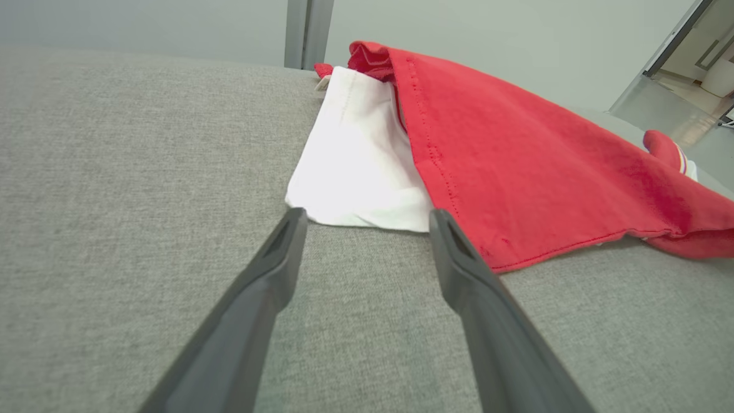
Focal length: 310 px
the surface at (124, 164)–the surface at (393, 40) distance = 57.0 centimetres
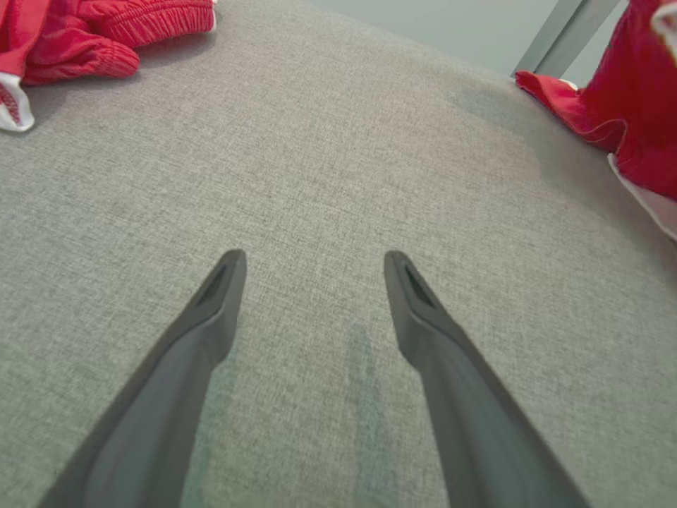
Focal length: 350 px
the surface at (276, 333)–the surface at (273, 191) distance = 6.7 centimetres
